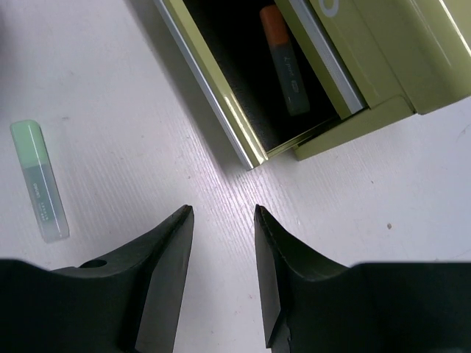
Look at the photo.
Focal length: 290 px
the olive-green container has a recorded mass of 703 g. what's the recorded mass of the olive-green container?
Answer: 703 g
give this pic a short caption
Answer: gripper above an open olive-green container
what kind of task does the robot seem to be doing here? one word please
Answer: tidying
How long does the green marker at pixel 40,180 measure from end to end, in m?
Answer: Roughly 0.119 m
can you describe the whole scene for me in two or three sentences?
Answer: a black two-fingered gripper hovers over a pale tabletop. an open olive-green box or drawer sits at the upper right, with a dark stick-like item with an orange end lying inside it. another stick-like item with a green end and a greyish body lies on the table at the left.
